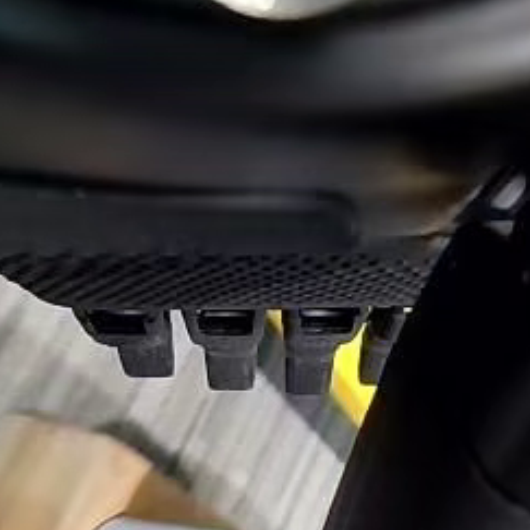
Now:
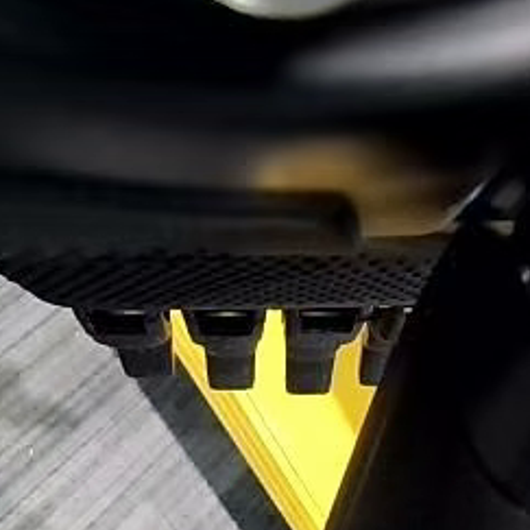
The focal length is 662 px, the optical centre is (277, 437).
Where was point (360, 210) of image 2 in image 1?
on the gripper
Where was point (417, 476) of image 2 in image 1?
on the gripper
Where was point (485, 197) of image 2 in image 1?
on the gripper
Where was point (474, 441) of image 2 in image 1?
on the gripper
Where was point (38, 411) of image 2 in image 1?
out of view
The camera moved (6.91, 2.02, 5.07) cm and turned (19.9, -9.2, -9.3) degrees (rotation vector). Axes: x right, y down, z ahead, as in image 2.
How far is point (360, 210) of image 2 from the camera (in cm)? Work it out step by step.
Match in image 1: it moves with the camera, so can't triangulate
Estimated depth ~ 5.7 cm
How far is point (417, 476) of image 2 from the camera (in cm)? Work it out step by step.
Match in image 1: it moves with the camera, so can't triangulate
Estimated depth ~ 5.6 cm
